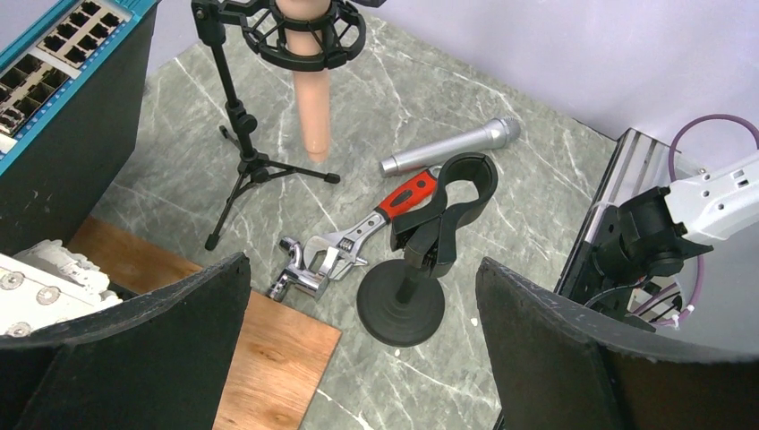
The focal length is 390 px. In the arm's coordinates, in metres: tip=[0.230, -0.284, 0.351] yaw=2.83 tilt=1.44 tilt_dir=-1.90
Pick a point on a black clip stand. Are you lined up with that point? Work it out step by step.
Black clip stand: pixel (399, 299)
Where the gripper would land if lowered straight down: (341, 389)
Gap right in the picture: about 0.064 m
Gap up in the picture: about 0.098 m
Picture right, in the arm's axes = (cos(yaw), sin(yaw)) = (cos(2.83), sin(2.83)) = (-0.952, 0.307)
Picture up, in the arm's axes = (-sin(yaw), cos(yaw)) = (-0.307, -0.952)
Move = gap right * picture right + gap up * picture up = 0.064 * (-0.952, 0.307) + 0.098 * (-0.307, -0.952) = (-0.091, -0.074) m
Goal = tip + move = (0.230, -0.284) + (-0.091, -0.074) = (0.139, -0.358) m
Distance to move = sqrt((-0.091)^2 + (-0.074)^2) = 0.117 m
Lined up (within 0.02 m)? 0.117 >= 0.02, so no
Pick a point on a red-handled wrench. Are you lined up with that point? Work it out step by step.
Red-handled wrench: pixel (346, 239)
Where the gripper would land if lowered straight down: (341, 389)
Gap right in the picture: about -0.004 m
Gap up in the picture: about 0.181 m
Picture right, in the arm's axes = (cos(yaw), sin(yaw)) = (cos(2.83), sin(2.83)) = (-0.952, 0.307)
Picture up, in the arm's axes = (-sin(yaw), cos(yaw)) = (-0.307, -0.952)
Move = gap right * picture right + gap up * picture up = -0.004 * (-0.952, 0.307) + 0.181 * (-0.307, -0.952) = (-0.052, -0.174) m
Goal = tip + move = (0.230, -0.284) + (-0.052, -0.174) = (0.178, -0.458) m
Distance to move = sqrt((-0.052)^2 + (-0.174)^2) = 0.182 m
Lined up (within 0.02 m)? 0.182 >= 0.02, so no
